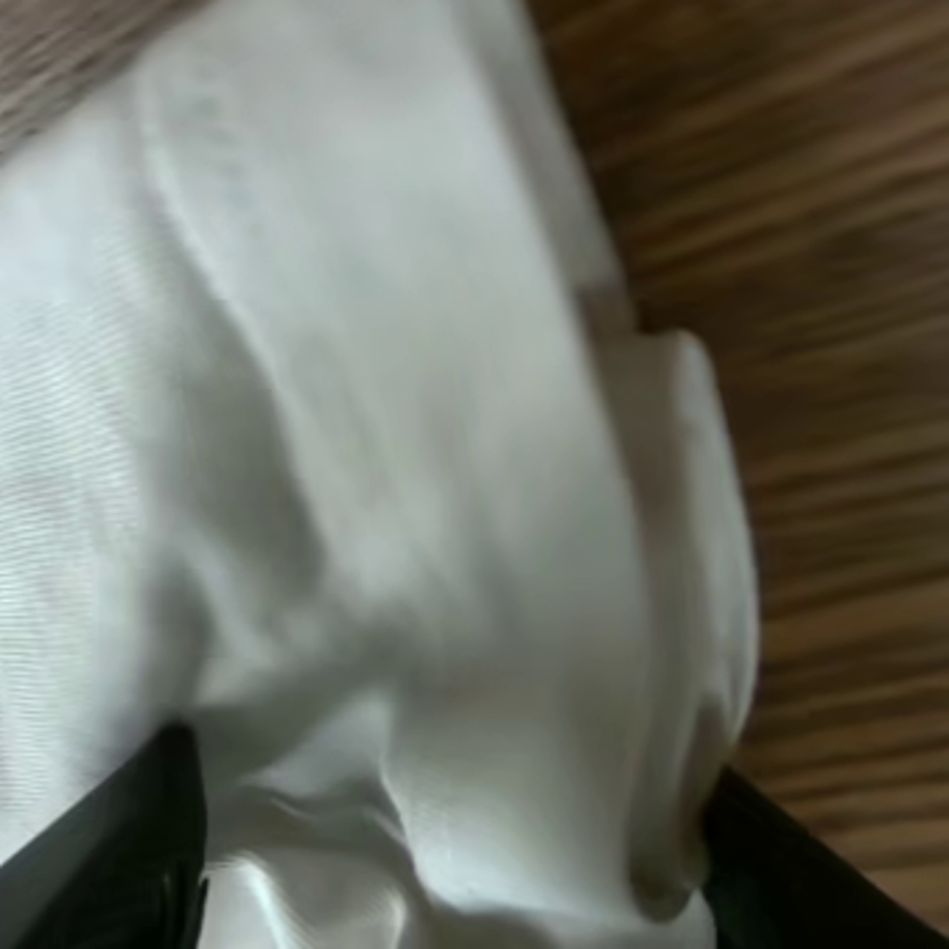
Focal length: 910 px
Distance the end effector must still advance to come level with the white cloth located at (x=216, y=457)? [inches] 0.5 in
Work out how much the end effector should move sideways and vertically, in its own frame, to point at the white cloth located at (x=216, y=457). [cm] left 2.3 cm, then up 3.1 cm
